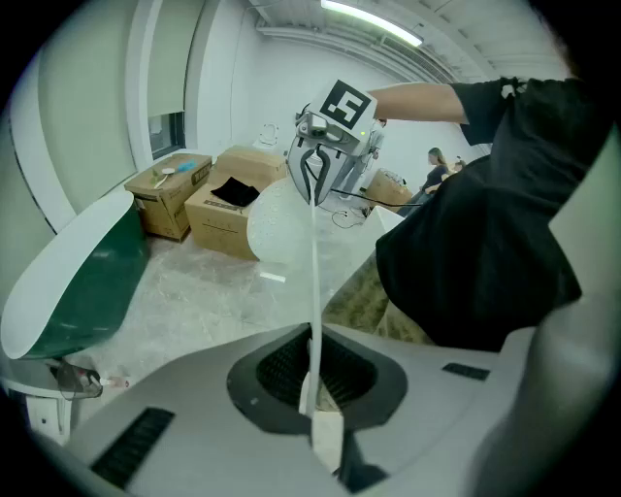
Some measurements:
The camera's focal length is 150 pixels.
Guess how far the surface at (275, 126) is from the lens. About 241.9 cm from the camera.
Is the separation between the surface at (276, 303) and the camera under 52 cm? no
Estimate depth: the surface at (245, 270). Depth: 114.2 cm.
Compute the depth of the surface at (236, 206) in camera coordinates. 92.9 cm, roughly.
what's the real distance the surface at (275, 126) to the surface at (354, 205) ~228.3 cm
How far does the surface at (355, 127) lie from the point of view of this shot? Close to 17.2 cm.
